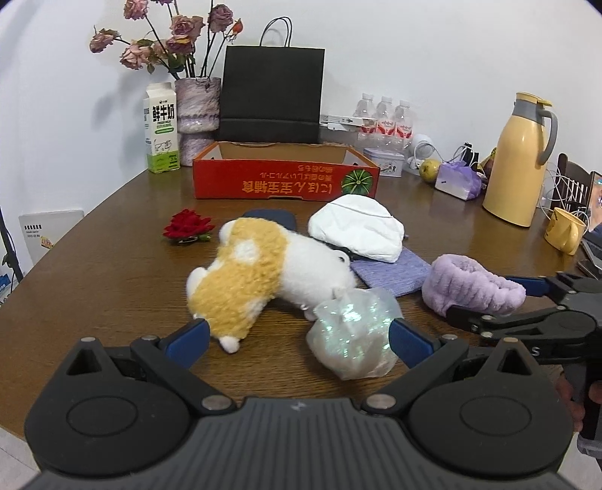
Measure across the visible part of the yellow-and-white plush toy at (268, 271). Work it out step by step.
True size ≈ 12.0 cm
Edge pixels: (187, 305), (329, 247)
Apparent size = √((329 − 187)² + (305 − 247)²) = 153 px
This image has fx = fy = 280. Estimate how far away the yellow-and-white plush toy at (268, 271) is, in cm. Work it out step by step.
Distance from the camera = focal length × true size ÷ apparent size = 280 × 12.0 ÷ 153 = 22.0 cm
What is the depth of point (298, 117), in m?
0.648
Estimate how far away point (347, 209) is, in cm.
32.9
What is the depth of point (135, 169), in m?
0.759
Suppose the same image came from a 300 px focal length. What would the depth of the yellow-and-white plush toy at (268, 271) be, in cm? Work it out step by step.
Distance from the camera = focal length × true size ÷ apparent size = 300 × 12.0 ÷ 153 = 23.5 cm
